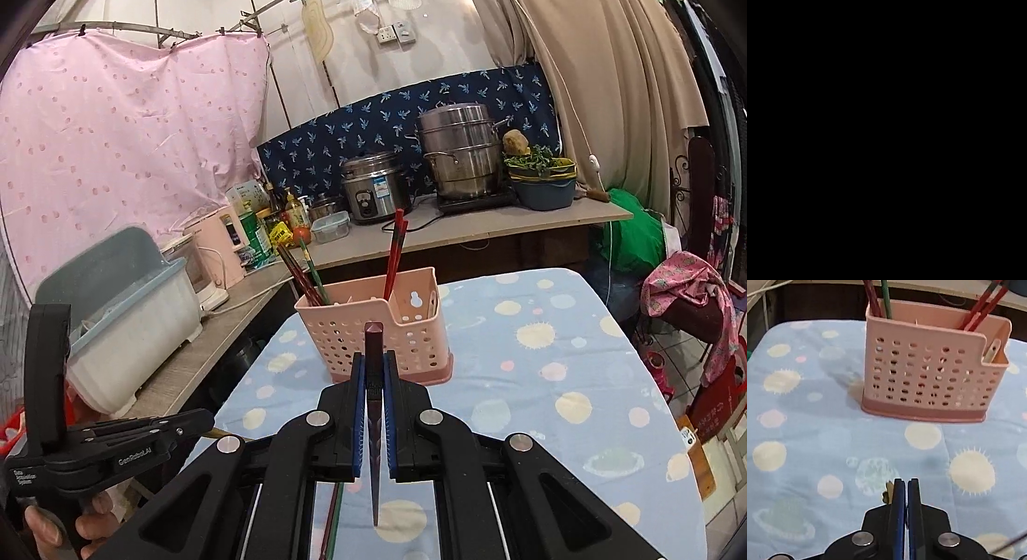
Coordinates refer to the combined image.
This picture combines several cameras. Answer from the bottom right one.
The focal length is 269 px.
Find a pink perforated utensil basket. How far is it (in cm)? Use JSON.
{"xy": [934, 369], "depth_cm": 32.1}
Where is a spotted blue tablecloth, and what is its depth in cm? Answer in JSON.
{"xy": [801, 447], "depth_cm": 31.9}
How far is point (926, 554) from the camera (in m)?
0.075
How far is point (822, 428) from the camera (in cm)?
34.5
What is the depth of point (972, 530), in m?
0.279
